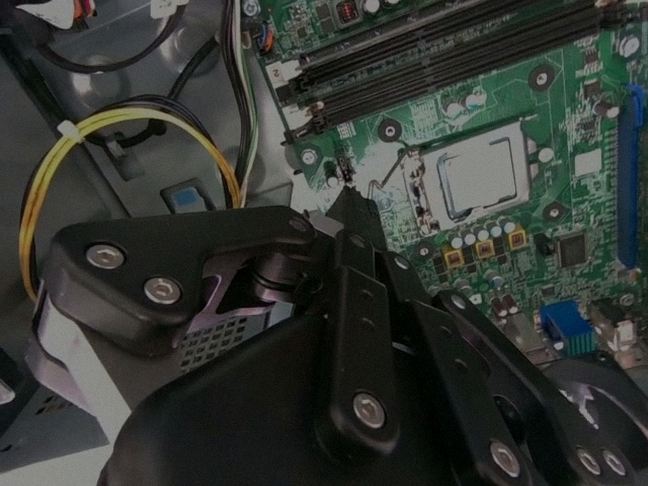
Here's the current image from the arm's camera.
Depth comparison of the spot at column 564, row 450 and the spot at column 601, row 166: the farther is the spot at column 601, row 166.
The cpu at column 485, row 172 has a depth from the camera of 208 millimetres.
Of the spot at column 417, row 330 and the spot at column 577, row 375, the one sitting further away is the spot at column 577, row 375.
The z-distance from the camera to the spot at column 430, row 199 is 217 millimetres.
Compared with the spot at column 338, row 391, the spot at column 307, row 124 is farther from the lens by 125 millimetres.
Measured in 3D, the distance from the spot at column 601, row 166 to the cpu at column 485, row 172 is 65 millimetres.
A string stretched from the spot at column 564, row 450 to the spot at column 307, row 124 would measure 157 millimetres.
